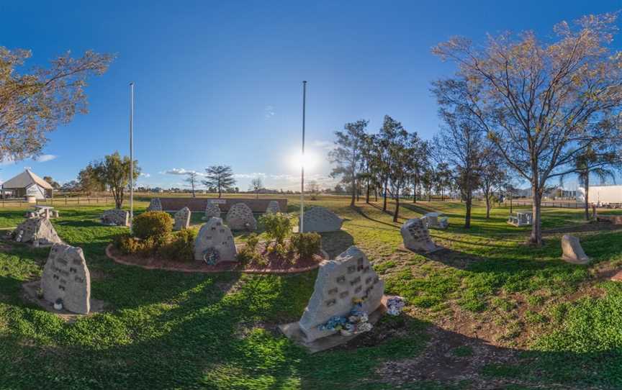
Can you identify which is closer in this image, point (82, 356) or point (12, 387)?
point (12, 387)

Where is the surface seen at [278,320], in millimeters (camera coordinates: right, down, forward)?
(-924, 3622, 9523)

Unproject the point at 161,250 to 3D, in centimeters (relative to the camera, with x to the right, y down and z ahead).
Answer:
(-618, 231, 1366)

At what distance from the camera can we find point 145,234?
1473cm

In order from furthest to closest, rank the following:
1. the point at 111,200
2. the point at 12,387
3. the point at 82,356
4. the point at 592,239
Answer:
the point at 111,200, the point at 592,239, the point at 82,356, the point at 12,387

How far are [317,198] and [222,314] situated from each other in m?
44.3

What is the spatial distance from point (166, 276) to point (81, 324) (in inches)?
154

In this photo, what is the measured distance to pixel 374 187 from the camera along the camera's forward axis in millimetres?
33812

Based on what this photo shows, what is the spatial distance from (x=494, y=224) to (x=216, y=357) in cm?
2505

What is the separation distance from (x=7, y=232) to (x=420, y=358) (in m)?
19.6

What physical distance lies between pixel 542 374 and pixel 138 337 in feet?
27.9

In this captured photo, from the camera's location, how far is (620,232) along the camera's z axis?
15.3 meters

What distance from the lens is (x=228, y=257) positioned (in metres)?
13.7

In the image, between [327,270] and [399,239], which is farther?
[399,239]

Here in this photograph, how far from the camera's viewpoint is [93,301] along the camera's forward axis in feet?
32.0

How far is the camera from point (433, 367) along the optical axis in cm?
691

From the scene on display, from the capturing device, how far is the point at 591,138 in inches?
551

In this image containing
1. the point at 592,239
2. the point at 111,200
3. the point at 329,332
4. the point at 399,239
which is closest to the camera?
the point at 329,332

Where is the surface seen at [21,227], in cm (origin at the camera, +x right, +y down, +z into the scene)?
(-1302, 148, 1488)

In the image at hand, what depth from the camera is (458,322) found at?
9.05 meters

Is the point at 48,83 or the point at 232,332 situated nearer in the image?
the point at 232,332

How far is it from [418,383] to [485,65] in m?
14.3

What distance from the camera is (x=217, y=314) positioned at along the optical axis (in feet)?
31.1
